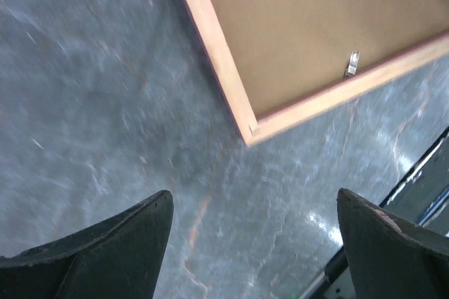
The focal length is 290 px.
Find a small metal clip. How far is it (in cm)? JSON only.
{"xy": [354, 58], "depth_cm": 23.7}
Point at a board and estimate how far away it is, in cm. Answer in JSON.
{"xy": [280, 43], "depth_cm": 21.7}
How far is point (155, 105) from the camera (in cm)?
21.6
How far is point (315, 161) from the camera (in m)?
0.273
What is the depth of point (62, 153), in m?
0.209
